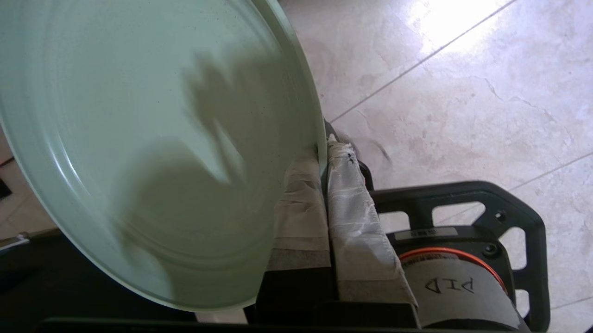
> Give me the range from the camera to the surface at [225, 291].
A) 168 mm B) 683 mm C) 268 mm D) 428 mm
A) 168 mm
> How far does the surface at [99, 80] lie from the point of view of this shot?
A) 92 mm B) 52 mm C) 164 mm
C) 164 mm
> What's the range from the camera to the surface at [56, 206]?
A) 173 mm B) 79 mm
A) 173 mm
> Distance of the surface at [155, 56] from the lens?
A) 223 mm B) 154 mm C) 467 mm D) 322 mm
B) 154 mm
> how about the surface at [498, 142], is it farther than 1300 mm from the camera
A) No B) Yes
A) No
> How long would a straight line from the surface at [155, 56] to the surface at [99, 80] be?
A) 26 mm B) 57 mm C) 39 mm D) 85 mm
C) 39 mm
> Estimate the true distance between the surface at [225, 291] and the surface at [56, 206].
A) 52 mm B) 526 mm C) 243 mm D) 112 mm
D) 112 mm
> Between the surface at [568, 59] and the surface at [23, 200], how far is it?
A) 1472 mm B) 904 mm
A) 1472 mm
